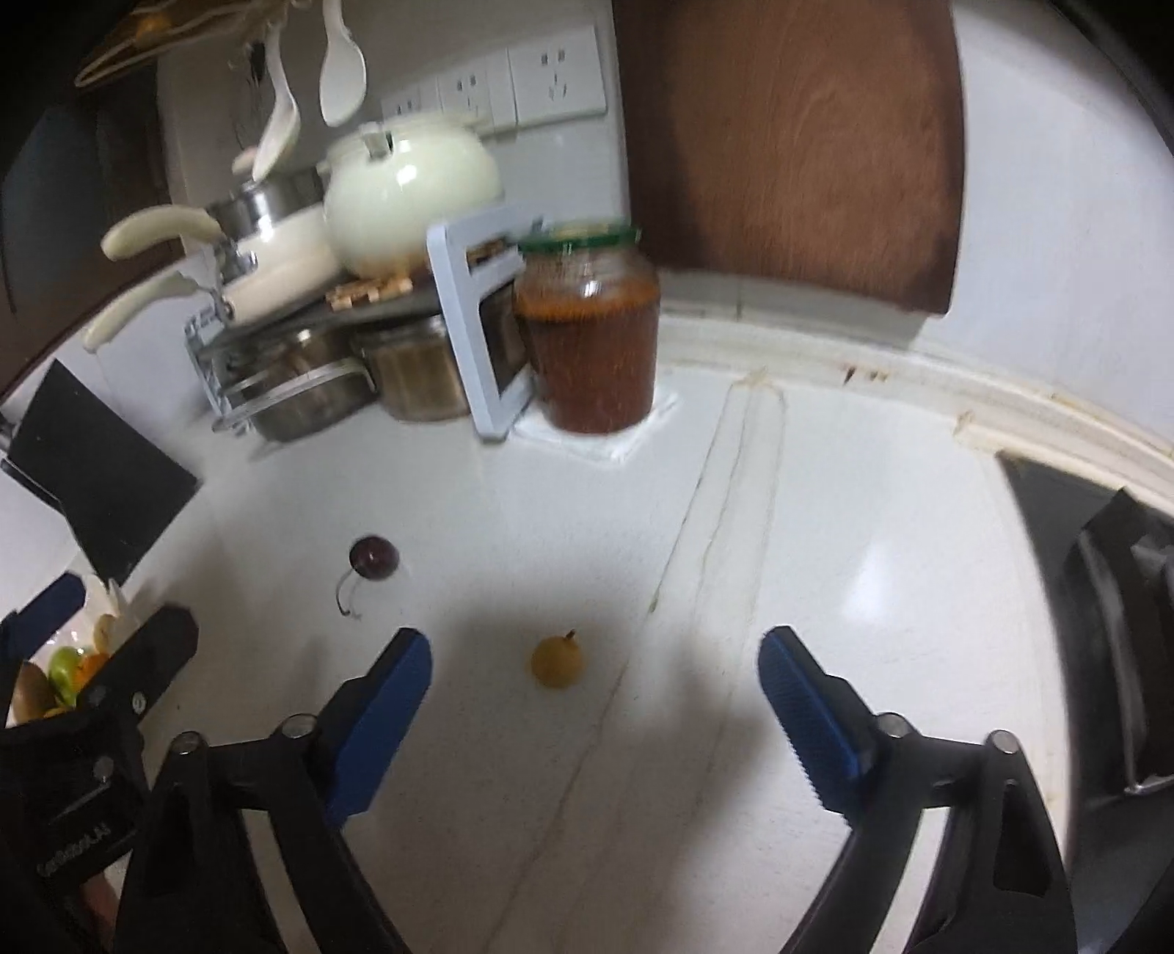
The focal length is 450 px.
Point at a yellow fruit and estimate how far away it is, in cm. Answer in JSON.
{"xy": [558, 663], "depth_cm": 18.5}
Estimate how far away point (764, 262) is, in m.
0.30
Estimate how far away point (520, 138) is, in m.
0.31
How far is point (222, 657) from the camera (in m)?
0.21
